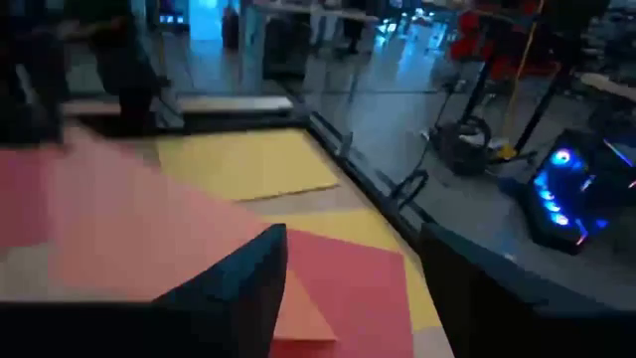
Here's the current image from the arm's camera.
<question>How far does point x=146, y=155 lie from the point of view of this shot?
A: 0.38m B: 0.58m</question>
<answer>B</answer>
<question>Tell me which of point x=4, y=91 and point x=526, y=170 is more distant from the lens.
A: point x=4, y=91 B: point x=526, y=170</question>
<answer>B</answer>
<question>Which is closest to the camera between point x=600, y=257 and point x=494, y=155?
A: point x=600, y=257 B: point x=494, y=155</question>
<answer>A</answer>
<question>i need the depth for point x=574, y=221
A: 1.12m B: 1.77m</question>
<answer>B</answer>
